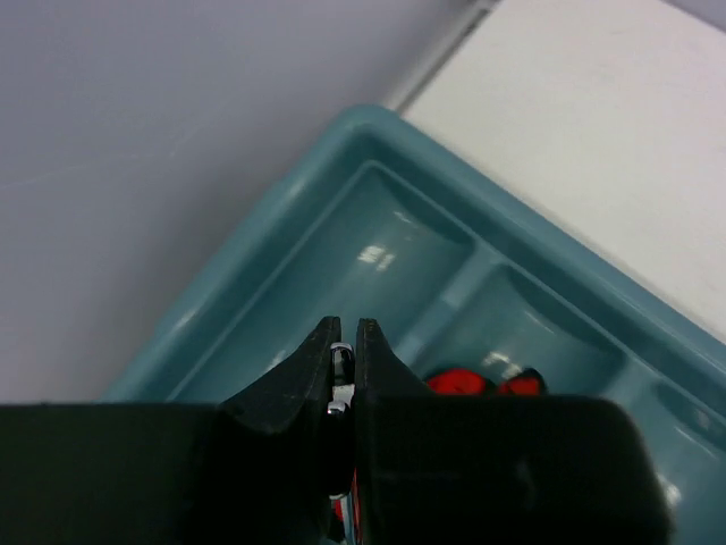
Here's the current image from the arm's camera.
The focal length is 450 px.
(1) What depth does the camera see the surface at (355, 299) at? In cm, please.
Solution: about 36.0cm
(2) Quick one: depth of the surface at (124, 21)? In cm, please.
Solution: about 19.2cm
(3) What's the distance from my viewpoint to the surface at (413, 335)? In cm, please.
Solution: about 29.6cm
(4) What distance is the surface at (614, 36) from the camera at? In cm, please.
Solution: about 37.5cm
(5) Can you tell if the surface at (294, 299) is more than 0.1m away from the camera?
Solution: yes
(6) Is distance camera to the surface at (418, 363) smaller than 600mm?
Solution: yes
